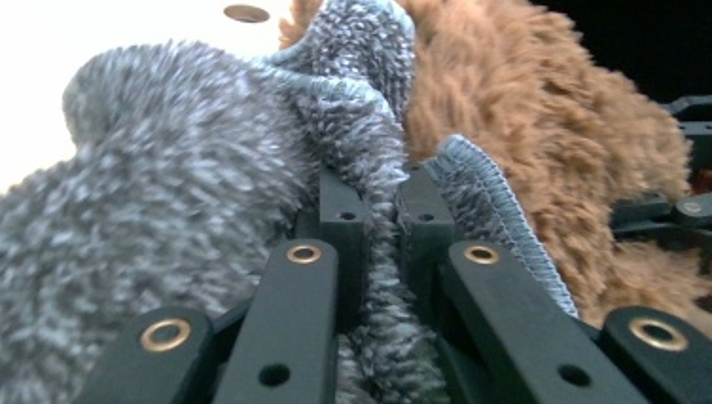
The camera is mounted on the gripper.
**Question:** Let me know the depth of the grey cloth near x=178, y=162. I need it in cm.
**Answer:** 8.6 centimeters

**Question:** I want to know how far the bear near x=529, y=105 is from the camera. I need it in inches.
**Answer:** 5.8 inches

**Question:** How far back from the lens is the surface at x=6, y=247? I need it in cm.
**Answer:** 7.4 centimeters

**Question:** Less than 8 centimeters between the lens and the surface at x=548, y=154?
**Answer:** No

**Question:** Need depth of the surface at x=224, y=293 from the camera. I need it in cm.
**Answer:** 8.5 centimeters

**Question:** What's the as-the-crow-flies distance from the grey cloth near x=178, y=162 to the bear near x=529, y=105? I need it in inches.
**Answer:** 4.7 inches

